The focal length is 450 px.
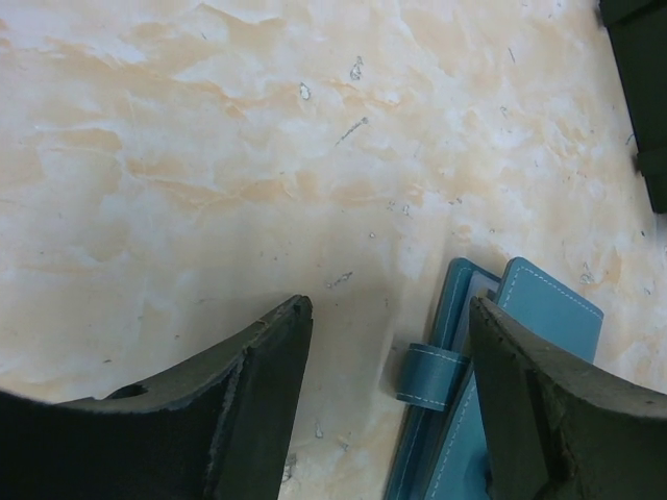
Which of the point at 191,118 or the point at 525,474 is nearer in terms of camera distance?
the point at 525,474

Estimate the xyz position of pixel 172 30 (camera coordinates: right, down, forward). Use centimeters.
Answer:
(-5.0, -6.9, 14.8)

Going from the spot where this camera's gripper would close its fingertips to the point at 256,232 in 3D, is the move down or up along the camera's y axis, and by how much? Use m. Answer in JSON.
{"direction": "up", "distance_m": 0.025}

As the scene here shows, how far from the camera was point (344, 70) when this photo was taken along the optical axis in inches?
6.77

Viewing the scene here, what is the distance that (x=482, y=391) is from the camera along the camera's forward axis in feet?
0.40

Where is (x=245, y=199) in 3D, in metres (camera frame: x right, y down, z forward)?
(-0.028, -0.017, 0.152)

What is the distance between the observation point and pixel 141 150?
14.1 cm

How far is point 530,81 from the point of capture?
21.6 centimetres

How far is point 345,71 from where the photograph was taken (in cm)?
17.2

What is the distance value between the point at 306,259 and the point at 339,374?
0.138 feet

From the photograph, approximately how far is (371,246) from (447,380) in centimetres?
5.7

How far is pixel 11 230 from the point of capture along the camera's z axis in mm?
127

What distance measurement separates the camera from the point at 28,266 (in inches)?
5.02

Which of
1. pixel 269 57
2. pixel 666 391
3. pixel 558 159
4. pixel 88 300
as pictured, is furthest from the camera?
pixel 666 391

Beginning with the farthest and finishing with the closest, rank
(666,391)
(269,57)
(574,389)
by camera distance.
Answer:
(666,391), (269,57), (574,389)

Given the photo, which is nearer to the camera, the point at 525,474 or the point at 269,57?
the point at 525,474

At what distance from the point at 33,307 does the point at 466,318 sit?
0.14 m

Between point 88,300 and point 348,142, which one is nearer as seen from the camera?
point 88,300

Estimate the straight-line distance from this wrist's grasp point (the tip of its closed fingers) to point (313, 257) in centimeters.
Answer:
3.1

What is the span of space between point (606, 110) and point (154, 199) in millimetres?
241

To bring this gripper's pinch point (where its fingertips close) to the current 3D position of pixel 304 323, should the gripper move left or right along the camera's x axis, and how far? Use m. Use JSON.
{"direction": "left", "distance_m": 0.026}

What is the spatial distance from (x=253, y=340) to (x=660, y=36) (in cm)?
26.8

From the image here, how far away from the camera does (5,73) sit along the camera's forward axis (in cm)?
12.9

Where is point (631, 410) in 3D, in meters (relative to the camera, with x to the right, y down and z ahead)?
(0.039, 0.021, 0.055)

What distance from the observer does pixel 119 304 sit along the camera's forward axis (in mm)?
135

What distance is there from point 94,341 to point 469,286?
0.434 feet

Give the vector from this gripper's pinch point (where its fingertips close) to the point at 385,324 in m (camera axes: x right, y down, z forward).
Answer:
(0.003, 0.009, 0.021)
